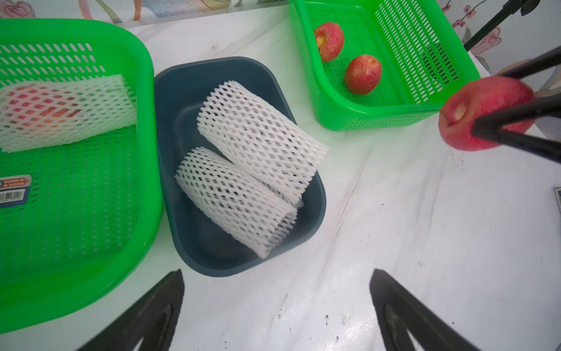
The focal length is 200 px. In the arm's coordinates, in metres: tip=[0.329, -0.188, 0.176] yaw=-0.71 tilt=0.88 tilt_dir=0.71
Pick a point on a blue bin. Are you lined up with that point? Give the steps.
Blue bin: pixel (243, 69)
Spot straight below the gripper: (256, 267)
Error right in the picture ≈ -0.031 m
Error up in the picture ≈ 0.240 m
Picture right, in the arm's axes = (cos(yaw), sin(yaw)) = (cos(-0.71), sin(-0.71)) = (0.758, -0.652)
Picture up, in the arm's axes = (-sin(yaw), cos(yaw)) = (0.652, 0.758)
Move = error right × picture right + error up × picture up = -0.031 × (0.758, -0.652) + 0.240 × (0.652, 0.758) = (0.133, 0.202) m
New position = tip + move = (0.329, -0.188) + (0.133, 0.202) = (0.462, 0.014) m
Distance to move = √(0.133² + 0.202²) = 0.242 m
Lined up (within 0.02 m)? 0.242 ≥ 0.02, so no
